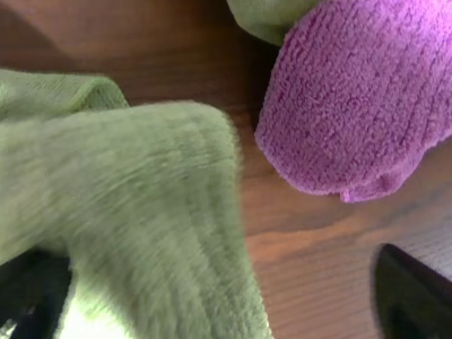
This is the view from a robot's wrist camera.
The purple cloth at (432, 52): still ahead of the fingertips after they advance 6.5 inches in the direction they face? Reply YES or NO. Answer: NO
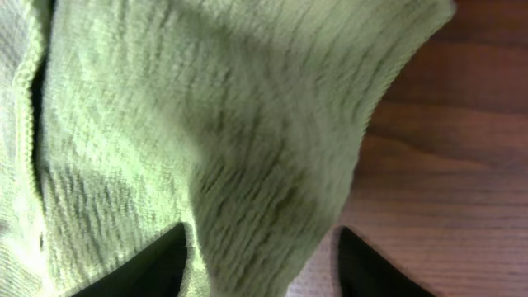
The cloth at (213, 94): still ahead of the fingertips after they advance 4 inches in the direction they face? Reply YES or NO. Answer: NO
